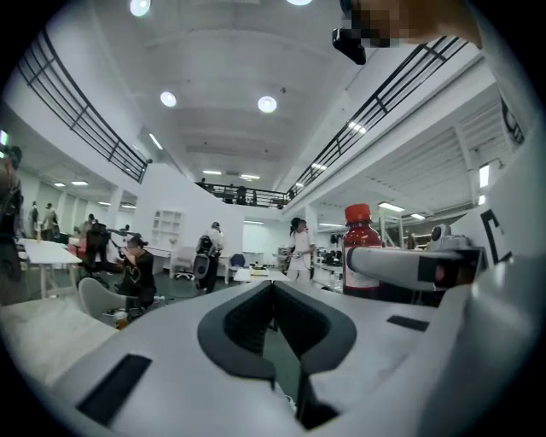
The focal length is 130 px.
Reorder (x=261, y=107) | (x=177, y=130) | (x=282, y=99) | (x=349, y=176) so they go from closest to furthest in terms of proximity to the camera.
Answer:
(x=349, y=176) → (x=261, y=107) → (x=282, y=99) → (x=177, y=130)

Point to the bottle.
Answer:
(361, 233)

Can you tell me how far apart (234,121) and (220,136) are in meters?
1.08

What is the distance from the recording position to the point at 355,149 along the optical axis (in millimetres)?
1723

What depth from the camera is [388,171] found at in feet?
6.22

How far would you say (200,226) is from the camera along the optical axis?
354.5 centimetres

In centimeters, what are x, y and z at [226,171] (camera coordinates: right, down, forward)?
(-285.5, -301.2, 774.6)

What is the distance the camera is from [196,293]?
2.31 m

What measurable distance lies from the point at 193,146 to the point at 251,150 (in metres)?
3.00

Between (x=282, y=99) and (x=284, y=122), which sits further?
(x=284, y=122)

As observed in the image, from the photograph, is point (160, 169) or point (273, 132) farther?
point (273, 132)

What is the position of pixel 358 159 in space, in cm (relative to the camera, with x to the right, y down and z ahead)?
(141.8, -97.5, 175.9)

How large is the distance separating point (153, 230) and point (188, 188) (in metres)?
1.69

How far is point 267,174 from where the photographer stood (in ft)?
26.38

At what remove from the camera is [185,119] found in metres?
3.89

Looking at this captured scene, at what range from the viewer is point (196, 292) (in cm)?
234.9

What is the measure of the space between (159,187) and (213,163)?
4180mm

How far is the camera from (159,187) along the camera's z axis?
3.40 meters
